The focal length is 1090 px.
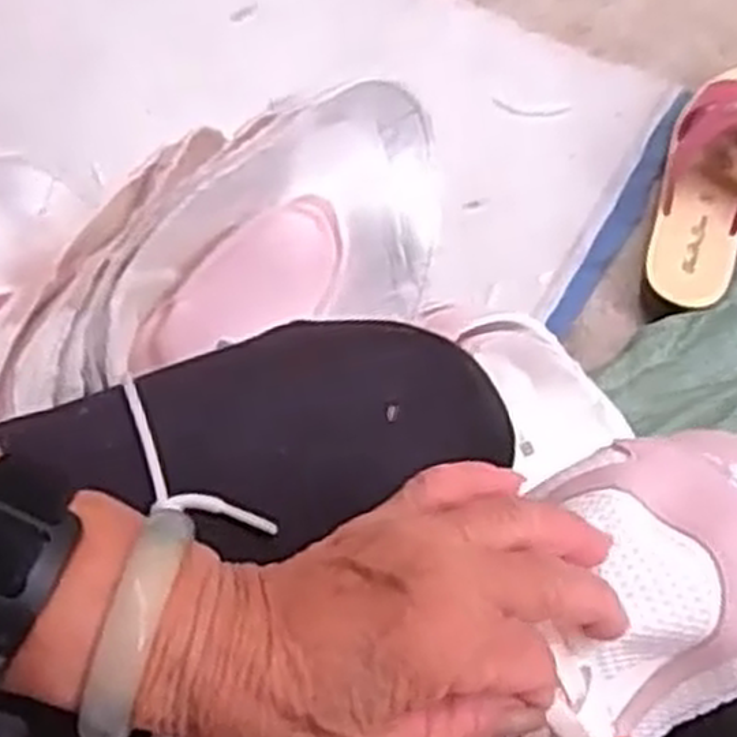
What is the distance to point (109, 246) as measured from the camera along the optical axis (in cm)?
54.4

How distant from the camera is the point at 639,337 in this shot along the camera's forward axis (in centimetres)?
78.0

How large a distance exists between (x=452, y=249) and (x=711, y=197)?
7.85 inches

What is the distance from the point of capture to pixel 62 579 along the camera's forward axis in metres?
0.275

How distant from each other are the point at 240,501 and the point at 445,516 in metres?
0.090

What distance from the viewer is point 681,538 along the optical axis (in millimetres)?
358

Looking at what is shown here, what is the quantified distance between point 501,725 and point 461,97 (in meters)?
0.665

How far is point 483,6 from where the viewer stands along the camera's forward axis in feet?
3.050

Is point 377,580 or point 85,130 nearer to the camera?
point 377,580

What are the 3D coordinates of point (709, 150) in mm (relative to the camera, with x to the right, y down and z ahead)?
(262, -164, 840)

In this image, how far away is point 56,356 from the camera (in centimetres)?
53.7

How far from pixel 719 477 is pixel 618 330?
45.2 centimetres

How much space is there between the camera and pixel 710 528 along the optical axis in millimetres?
361

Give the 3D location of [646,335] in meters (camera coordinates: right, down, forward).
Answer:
(0.202, -0.022, 0.781)

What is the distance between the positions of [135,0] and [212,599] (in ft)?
2.469

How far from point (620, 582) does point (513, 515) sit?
0.174ft

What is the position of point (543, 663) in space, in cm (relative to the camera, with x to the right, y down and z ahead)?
(5.0, 8.5, 30.3)

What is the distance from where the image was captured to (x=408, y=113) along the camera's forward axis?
0.581m

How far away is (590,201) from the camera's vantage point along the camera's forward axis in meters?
0.848
